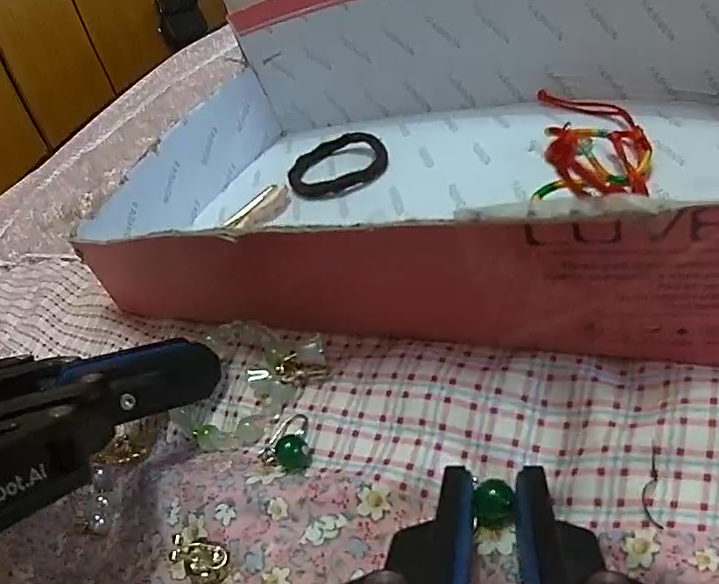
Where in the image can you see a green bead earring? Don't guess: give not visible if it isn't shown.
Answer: [493, 498]
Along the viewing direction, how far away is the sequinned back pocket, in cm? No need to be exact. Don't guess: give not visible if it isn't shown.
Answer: not visible
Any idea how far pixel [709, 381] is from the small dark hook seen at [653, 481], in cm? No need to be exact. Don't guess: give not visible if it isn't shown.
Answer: 3 centimetres
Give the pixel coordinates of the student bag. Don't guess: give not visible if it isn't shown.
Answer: not visible
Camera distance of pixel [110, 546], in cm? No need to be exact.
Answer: 15 centimetres
